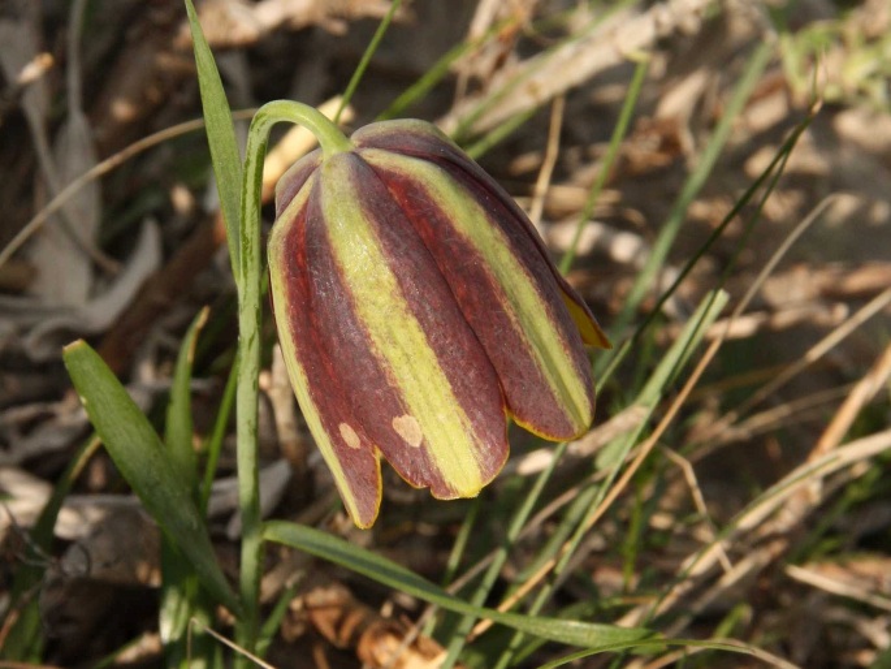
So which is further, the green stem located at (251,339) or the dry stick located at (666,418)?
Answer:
Of the two, the green stem located at (251,339) and the dry stick located at (666,418), the farther is the dry stick.
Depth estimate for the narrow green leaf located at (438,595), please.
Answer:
Seen from the camera, the narrow green leaf located at (438,595) lies at a depth of 14.8 cm.
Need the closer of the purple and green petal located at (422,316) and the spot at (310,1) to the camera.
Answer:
Comparing the purple and green petal located at (422,316) and the spot at (310,1), the smaller distance from the camera belongs to the purple and green petal located at (422,316).
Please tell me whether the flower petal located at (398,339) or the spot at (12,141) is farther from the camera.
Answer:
Comparing how far the flower petal located at (398,339) and the spot at (12,141) are from the camera, the farther is the spot at (12,141).
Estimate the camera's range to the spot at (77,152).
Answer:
The range from the camera to the spot at (77,152) is 21.4 cm.
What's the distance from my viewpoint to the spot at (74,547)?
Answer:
Along the camera's viewing axis, the spot at (74,547) is 17.4 cm out.
